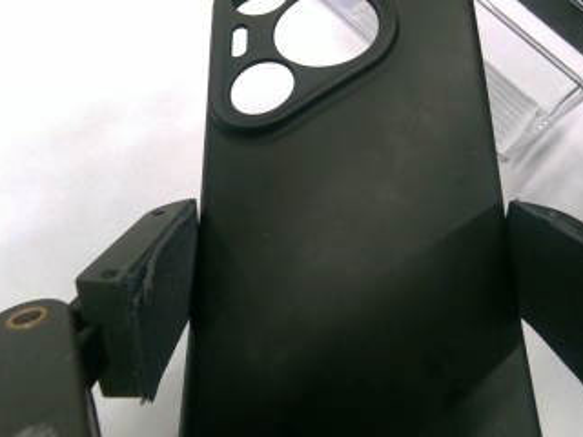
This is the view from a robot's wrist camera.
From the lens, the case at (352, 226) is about 82 mm away.
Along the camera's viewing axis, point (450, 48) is 95 mm out.
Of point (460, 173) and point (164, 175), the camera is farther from point (164, 175).
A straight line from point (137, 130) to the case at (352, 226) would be 158 mm long.
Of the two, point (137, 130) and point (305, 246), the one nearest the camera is point (305, 246).
